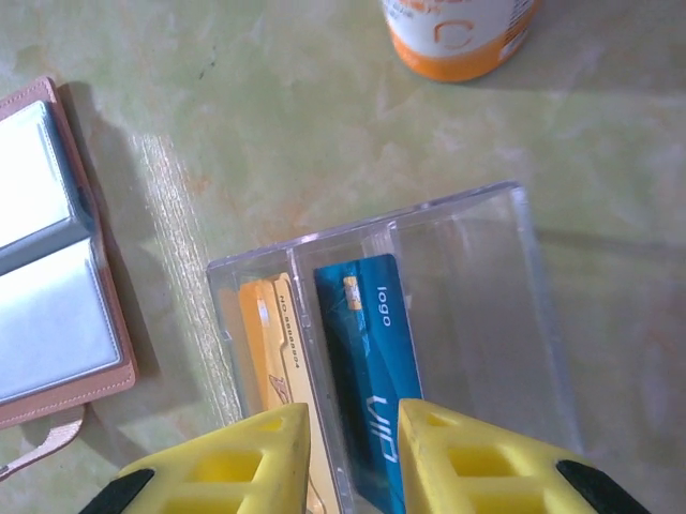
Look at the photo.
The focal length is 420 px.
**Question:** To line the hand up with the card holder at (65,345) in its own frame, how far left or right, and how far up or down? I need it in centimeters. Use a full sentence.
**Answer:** It's 13.7 cm left and 5.0 cm down in the gripper's frame.

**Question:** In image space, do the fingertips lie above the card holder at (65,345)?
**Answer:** No.

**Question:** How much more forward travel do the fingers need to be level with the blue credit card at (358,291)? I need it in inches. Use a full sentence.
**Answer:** Along the tool axis, the blue credit card at (358,291) sits beyond the tool tip by 1.7 in.

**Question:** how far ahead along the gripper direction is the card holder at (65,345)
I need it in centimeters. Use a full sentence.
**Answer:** Depth-wise, along the approach, the card holder at (65,345) lies in front of the fingers by 9.4 cm.

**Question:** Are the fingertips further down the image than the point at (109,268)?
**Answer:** Yes.

